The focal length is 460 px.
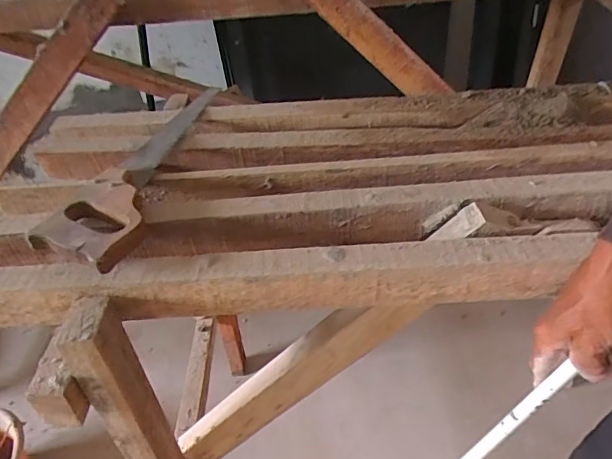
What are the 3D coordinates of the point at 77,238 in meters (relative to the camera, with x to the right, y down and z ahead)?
(-0.228, 0.009, 0.461)

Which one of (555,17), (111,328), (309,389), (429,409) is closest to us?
(111,328)

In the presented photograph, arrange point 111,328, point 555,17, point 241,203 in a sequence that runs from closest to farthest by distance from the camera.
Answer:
point 111,328 → point 241,203 → point 555,17

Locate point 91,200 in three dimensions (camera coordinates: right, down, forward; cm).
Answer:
(-23.7, -3.2, 51.2)

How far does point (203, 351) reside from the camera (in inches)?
38.14

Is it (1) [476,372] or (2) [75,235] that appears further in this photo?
(1) [476,372]

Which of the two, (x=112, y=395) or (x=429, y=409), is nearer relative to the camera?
(x=112, y=395)

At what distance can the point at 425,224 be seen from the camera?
51.2 centimetres

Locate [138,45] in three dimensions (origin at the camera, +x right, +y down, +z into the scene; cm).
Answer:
(-52.8, -58.0, 145.6)

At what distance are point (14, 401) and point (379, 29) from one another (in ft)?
4.224

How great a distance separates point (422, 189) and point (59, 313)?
1.338 ft

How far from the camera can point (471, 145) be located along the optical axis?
61.8cm

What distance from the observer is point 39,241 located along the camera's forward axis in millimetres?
473

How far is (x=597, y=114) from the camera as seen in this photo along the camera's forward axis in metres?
0.648

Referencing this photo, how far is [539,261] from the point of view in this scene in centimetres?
44.1

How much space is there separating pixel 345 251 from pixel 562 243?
0.698 feet

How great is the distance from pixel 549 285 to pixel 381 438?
82.6cm

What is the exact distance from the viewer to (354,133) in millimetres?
633

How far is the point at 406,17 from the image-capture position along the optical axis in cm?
97.1

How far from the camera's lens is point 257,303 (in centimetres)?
47.2

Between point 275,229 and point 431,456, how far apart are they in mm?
872

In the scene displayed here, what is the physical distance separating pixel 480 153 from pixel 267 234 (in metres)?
0.279

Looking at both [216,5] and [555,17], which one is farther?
[555,17]
